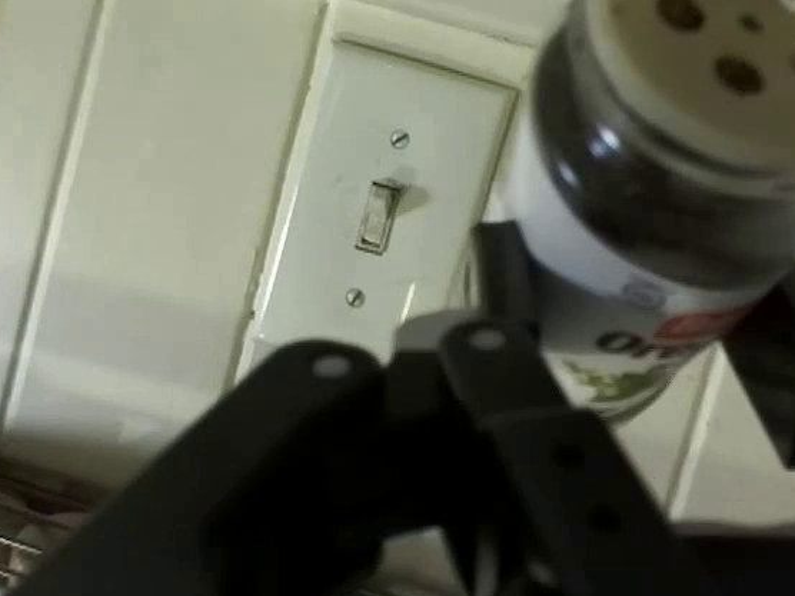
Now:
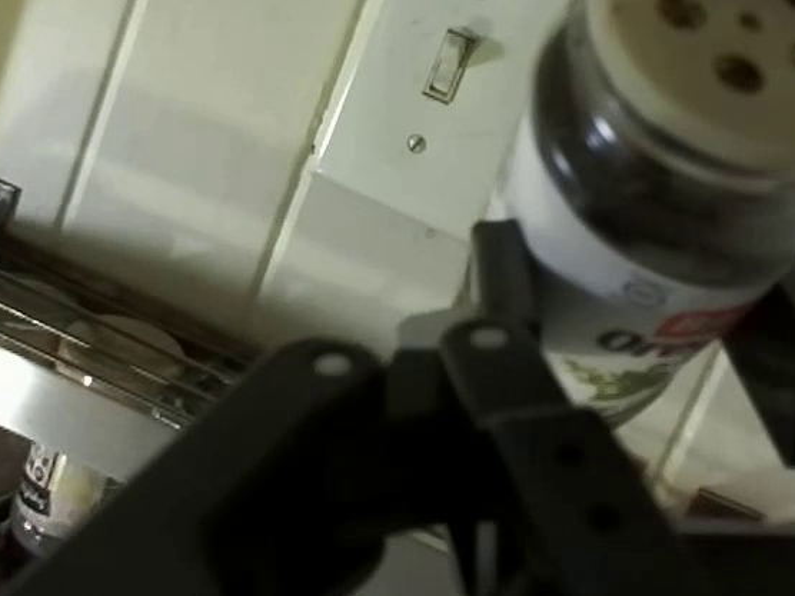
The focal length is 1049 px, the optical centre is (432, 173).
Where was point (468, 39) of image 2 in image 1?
[393, 189]
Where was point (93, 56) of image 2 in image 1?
[20, 249]
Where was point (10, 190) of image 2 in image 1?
out of view
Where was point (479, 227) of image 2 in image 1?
on the gripper
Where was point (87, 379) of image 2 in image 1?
hidden
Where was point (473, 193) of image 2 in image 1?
hidden
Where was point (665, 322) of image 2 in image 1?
on the gripper
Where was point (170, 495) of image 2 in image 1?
on the gripper
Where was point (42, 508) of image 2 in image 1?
out of view
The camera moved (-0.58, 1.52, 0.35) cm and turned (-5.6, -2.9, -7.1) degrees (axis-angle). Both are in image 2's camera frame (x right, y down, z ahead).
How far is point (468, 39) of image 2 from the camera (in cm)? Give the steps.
Match in image 1: (393, 189)
Lens distortion: small
Without the rotation = (393, 189) rotated by (5.6, 2.9, 7.1) degrees = (451, 85)
Shift in y = 85 - 39 = 46 px
Pixels from centre = 85 - 173 = -88 px
Depth = (focal length * move down - pixels from centre * move ahead) / shift = (1049 * 1.52 - (-88) * 0.35) / 46 = (1594.48 - (-30.8)) / 46 = 1625.28 / 46 = 35.3 cm
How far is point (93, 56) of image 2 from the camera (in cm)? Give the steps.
Match in image 1: (20, 249)
Lens distortion: small
Without the rotation = (20, 249) rotated by (5.6, 2.9, 7.1) degrees = (80, 99)
Shift in y = 99 - 56 = 43 px
Pixels from centre = 99 - 173 = -74 px
Depth = (focal length * move down - pixels from centre * move ahead) / shift = (1049 * 1.52 - (-74) * 0.35) / 43 = (1594.48 - (-25.9)) / 43 = 1620.38 / 43 = 37.7 cm
